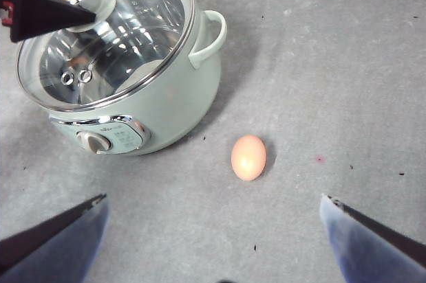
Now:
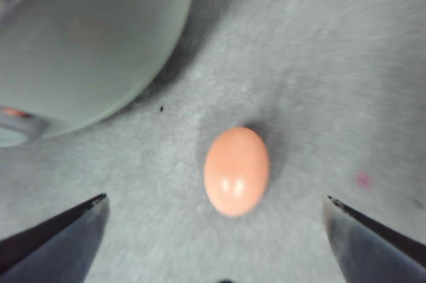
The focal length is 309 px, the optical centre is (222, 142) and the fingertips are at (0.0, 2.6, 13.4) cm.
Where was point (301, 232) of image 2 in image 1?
[288, 190]
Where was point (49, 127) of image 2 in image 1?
[151, 138]
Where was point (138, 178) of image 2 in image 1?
[192, 175]
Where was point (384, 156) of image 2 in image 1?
[329, 145]
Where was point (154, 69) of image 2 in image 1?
[201, 114]
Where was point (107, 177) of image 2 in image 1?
[174, 178]
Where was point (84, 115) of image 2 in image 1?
[168, 134]
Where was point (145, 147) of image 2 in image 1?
[196, 159]
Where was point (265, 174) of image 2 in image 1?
[264, 159]
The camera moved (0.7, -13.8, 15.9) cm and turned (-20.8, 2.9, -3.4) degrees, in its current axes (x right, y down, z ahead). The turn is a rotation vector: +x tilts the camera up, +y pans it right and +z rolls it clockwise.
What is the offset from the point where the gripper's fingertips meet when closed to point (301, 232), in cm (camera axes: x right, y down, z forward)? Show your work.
In image 1: (288, 190)
Lens distortion: small
Without the rotation = (288, 190) rotated by (20.8, -2.9, 3.4) degrees = (273, 80)
Shift in y = 80 − 232 = -152 px
Pixels from centre = 80 − 142 = -62 px
Depth = (focal length × move down − pixels from centre × move ahead) / shift = (309 × (-13.8) − (-62) × 15.9) / (-152) = (-4264.2 − (-985.8)) / (-152) = -3278.4 / (-152) = 21.6 cm
Right of the camera = (x − centre x) × depth / focal length = (301 − 222) × 21.6 / 309 = 5.5 cm
Down from the camera = (y − centre y) × depth / focal length = (232 − 142) × 21.6 / 309 = 6.3 cm
From the fingertips = (right, down, depth) − fingertips = (5.5, 6.3, 21.6) − (0.0, 2.6, 13.4) = (5.5, 3.7, 8.2) cm
Between the fingers? no
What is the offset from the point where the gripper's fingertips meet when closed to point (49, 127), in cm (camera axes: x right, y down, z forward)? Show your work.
In image 1: (151, 138)
Lens distortion: small
Without the rotation = (151, 138) rotated by (20.8, -2.9, 3.4) degrees = (132, 14)
Shift in y = 14 − 127 = -113 px
Pixels from centre = 14 − 142 = -128 px
Depth = (focal length × move down − pixels from centre × move ahead) / shift = (309 × (-13.8) − (-128) × 15.9) / (-113) = (-4264.2 − (-2035.2)) / (-113) = -2229 / (-113) = 19.7 cm
Right of the camera = (x − centre x) × depth / focal length = (49 − 222) × 19.7 / 309 = -11.0 cm
Down from the camera = (y − centre y) × depth / focal length = (127 − 142) × 19.7 / 309 = -1.0 cm
From the fingertips = (right, down, depth) − fingertips = (-11.0, -1.0, 19.7) − (0.0, 2.6, 13.4) = (-11.0, -3.6, 6.3) cm
Between the fingers? no
